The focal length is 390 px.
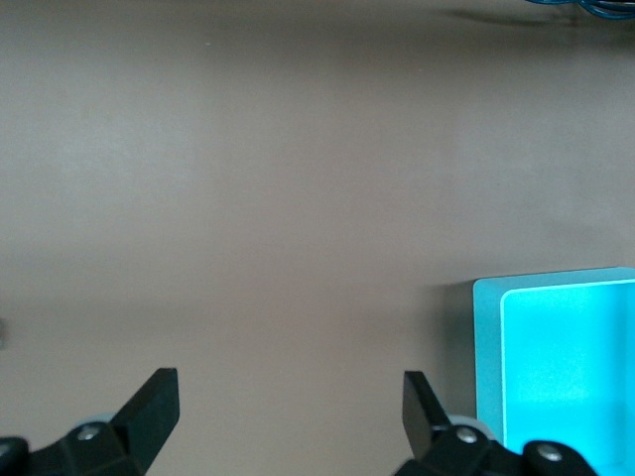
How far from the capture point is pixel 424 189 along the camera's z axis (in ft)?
1.698

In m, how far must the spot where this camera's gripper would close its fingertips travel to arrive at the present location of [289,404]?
0.423

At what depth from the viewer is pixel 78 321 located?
52.6 cm

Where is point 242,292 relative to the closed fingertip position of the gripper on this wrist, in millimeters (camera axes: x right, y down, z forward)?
(-95, 12, 363)

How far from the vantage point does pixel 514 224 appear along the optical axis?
52.6cm

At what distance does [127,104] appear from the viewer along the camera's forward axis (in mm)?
494

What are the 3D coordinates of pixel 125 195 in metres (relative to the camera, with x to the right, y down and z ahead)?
(-0.259, -0.058, 0.508)

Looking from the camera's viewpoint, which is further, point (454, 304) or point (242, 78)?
point (454, 304)

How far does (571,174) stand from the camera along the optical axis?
520 millimetres

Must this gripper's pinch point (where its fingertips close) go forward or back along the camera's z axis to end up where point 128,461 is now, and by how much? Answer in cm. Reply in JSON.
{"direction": "back", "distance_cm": 7.3}

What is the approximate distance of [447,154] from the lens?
20.18 inches

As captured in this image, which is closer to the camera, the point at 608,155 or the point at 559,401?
the point at 608,155

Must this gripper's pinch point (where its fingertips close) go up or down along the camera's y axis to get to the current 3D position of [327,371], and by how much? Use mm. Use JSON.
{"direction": "down", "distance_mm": 127}

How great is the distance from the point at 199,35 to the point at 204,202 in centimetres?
21.4

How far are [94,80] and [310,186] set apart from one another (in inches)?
12.16

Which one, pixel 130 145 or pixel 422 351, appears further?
pixel 422 351

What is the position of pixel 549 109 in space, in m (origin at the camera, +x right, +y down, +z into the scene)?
(0.307, -0.174, 0.509)

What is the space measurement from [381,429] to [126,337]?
1.267 ft

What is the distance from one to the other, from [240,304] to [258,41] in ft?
1.143

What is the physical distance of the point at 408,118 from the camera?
0.506 metres

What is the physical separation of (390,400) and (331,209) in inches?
11.30

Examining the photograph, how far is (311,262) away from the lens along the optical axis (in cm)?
52.5

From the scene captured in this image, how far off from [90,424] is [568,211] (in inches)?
23.25

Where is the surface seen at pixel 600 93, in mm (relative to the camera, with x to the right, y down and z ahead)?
(375, -195, 508)

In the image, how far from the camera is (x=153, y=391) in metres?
0.129
